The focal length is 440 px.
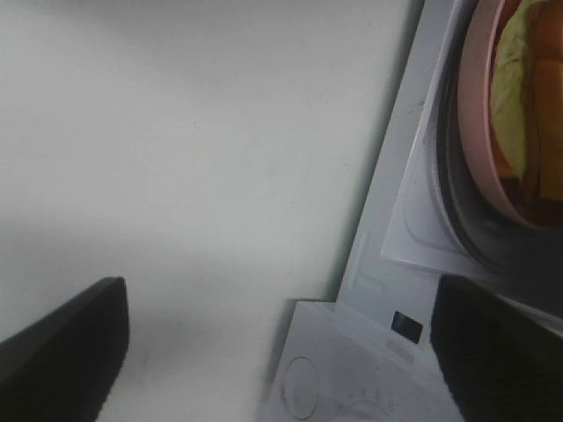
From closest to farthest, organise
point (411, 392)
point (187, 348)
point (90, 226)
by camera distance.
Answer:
1. point (411, 392)
2. point (90, 226)
3. point (187, 348)

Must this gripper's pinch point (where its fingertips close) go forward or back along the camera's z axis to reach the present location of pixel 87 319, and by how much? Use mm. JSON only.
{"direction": "back", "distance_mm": 25}

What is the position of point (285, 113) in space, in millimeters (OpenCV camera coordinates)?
(3, -55, 300)

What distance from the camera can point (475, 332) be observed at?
0.099m

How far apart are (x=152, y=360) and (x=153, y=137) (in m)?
0.141

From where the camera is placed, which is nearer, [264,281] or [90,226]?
[90,226]

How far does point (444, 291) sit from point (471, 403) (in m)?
0.026

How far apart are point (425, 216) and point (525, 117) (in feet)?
0.318

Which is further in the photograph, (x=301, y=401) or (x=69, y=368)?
(x=301, y=401)

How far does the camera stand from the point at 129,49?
246 mm

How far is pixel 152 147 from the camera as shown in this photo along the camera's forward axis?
0.260 m

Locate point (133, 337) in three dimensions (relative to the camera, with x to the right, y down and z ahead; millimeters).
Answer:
(-91, 88, 272)

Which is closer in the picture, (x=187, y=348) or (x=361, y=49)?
(x=187, y=348)

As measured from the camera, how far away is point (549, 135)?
30.3 centimetres

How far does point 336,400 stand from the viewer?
0.249 m

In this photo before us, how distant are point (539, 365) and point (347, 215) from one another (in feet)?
0.857

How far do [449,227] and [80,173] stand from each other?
0.247 metres

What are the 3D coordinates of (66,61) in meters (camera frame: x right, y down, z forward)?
(-0.112, -0.069, 0.232)

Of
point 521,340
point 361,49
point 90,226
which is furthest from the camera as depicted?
point 361,49

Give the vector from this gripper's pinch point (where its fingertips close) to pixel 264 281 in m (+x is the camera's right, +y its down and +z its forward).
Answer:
(-0.012, 0.032, 0.193)

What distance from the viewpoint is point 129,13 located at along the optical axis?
244 millimetres

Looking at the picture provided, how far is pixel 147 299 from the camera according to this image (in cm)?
27.2

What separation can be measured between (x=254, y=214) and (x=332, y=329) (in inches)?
3.56

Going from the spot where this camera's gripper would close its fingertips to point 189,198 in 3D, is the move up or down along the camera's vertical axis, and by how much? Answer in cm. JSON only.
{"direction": "up", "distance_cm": 2.8}

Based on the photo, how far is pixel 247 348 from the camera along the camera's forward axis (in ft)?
1.034

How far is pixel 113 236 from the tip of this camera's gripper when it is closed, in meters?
0.167

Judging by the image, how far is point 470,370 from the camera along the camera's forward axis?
0.102 meters
